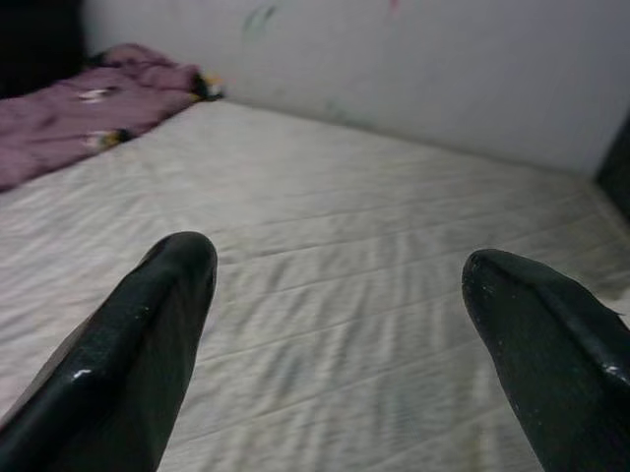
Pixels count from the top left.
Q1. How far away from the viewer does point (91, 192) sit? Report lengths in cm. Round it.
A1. About 85 centimetres.

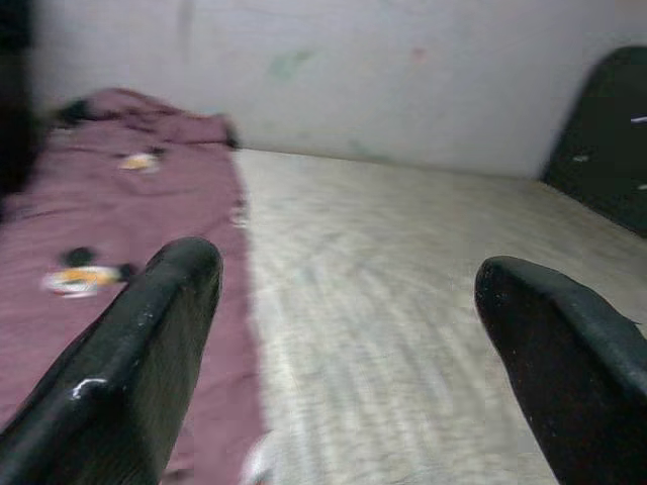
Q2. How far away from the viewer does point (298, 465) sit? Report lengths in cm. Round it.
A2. About 46 centimetres.

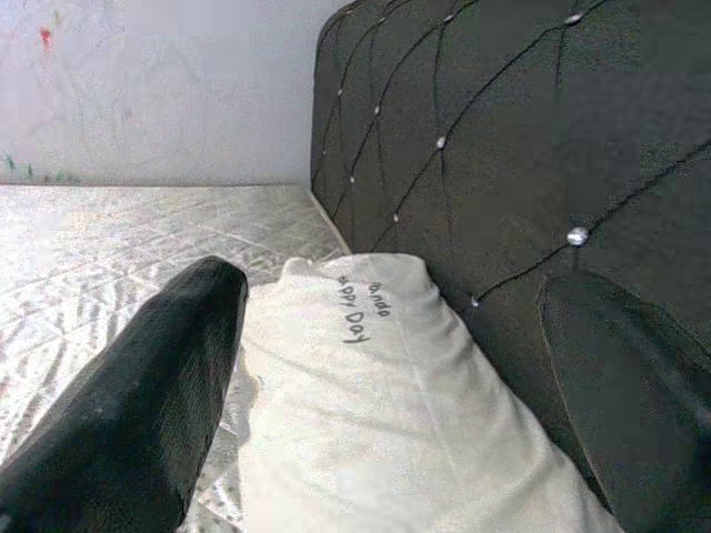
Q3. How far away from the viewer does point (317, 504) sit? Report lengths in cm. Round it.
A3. About 38 centimetres.

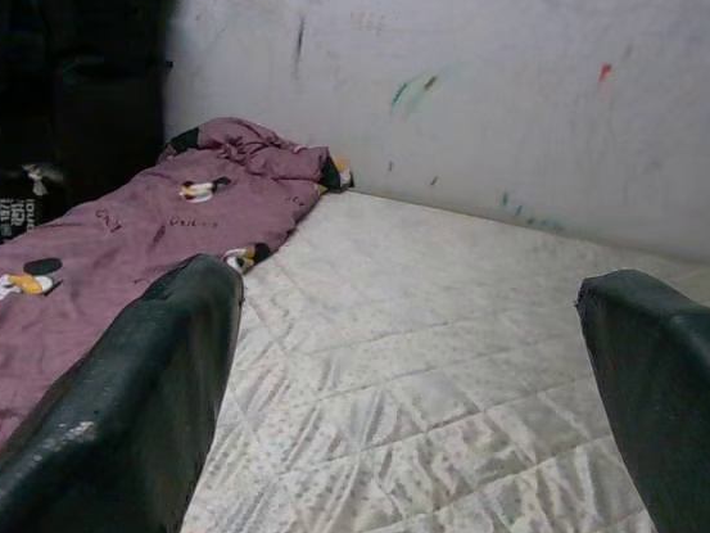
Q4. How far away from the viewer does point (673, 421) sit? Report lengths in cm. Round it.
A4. About 7 centimetres.

